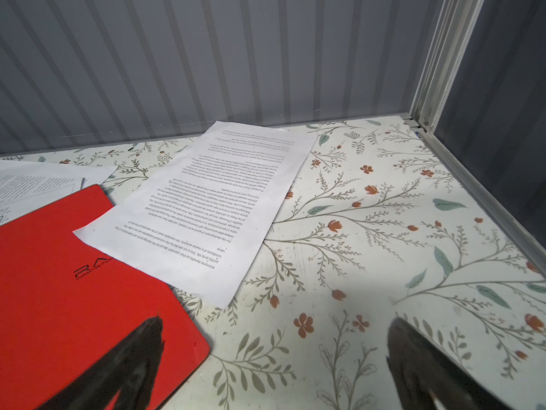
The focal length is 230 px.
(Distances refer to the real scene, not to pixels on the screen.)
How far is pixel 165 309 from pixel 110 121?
41.3cm

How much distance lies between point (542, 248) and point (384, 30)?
13.35 inches

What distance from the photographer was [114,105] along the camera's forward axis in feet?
1.426

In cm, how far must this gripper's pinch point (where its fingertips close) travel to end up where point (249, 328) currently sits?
11.0

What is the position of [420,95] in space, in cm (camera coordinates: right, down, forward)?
(27.0, -18.7, 41.2)

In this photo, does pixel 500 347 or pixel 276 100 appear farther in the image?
pixel 276 100

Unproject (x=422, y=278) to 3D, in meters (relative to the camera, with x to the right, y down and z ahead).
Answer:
(0.134, 0.062, 0.206)

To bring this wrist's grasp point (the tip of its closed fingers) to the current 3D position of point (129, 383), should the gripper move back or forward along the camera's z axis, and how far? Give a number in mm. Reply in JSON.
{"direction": "back", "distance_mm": 20}

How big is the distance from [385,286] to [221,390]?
0.152m

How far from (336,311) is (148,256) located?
0.662 feet

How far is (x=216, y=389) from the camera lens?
6.60 inches

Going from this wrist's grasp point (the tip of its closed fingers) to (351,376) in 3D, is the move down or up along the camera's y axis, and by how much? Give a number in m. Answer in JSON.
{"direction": "down", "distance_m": 0.065}

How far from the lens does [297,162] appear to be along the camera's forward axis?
1.116 ft

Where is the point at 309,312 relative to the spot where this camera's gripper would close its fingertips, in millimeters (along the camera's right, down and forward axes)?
(31, 37, 101)

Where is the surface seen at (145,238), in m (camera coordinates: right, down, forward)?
(-0.150, 0.037, 0.273)

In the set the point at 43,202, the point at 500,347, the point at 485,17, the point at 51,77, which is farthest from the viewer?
the point at 51,77

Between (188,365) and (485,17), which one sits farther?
(485,17)

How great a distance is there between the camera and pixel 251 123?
45.9 cm

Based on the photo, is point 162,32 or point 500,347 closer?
point 500,347

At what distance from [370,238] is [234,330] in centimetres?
15.5

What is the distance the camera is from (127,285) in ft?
0.752

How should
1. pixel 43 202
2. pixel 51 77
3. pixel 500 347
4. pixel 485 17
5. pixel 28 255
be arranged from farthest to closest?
1. pixel 51 77
2. pixel 43 202
3. pixel 485 17
4. pixel 28 255
5. pixel 500 347

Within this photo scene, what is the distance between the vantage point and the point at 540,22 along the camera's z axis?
0.235 metres

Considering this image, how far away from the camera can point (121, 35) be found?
1.184ft

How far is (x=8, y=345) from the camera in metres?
0.201

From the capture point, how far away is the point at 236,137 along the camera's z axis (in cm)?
40.7

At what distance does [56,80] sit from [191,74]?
9.41 inches
